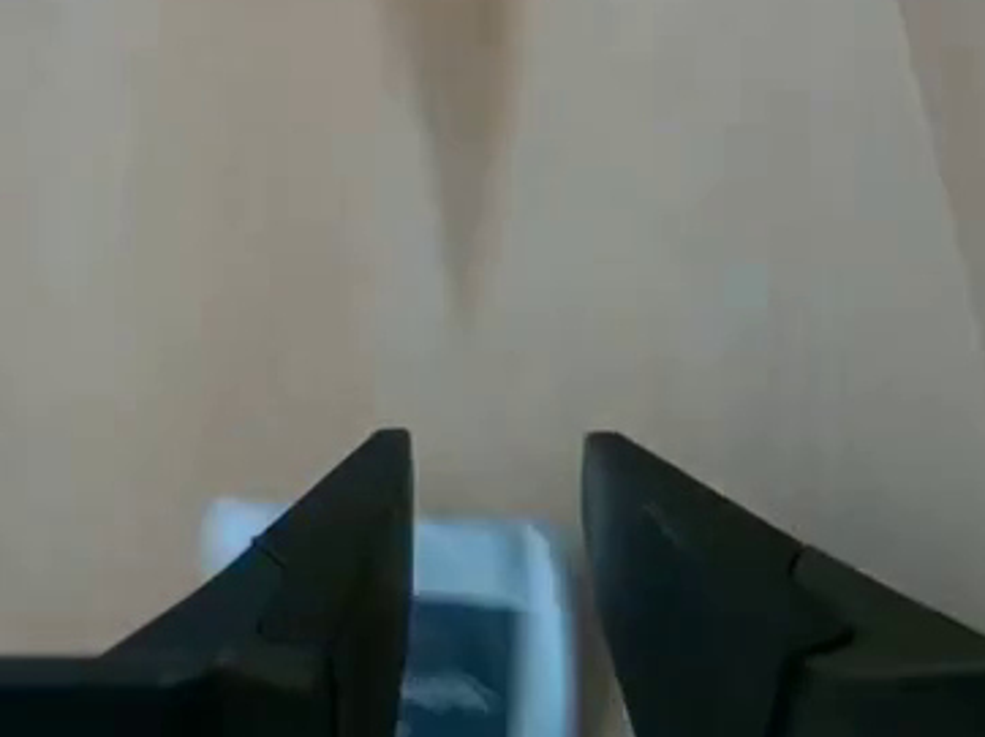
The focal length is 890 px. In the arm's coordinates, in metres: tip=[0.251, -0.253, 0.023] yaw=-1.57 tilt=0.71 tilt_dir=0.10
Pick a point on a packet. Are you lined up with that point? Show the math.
Packet: at (461, 643)
Spot straight below the gripper: (506, 510)
Gap right in the picture ≈ -0.007 m
Gap up in the picture ≈ -0.019 m
Picture right, in the arm's axes = (cos(yaw), sin(yaw)) = (cos(-1.57), sin(-1.57)) = (0.001, -1.000)
Picture up, in the arm's axes = (-sin(yaw), cos(yaw)) = (1.000, 0.001)
Move = gap right × picture right + gap up × picture up = -0.007 × (0.001, -1.000) + (-0.019) × (1.000, 0.001) = (-0.019, 0.007) m
Goal = tip + move = (0.251, -0.253) + (-0.019, 0.007) = (0.232, -0.246) m
Length of the move = √((-0.019)² + 0.007²) = 0.02025 m
Lined up (within 0.02 m)? 0.02025 ≥ 0.02, so no
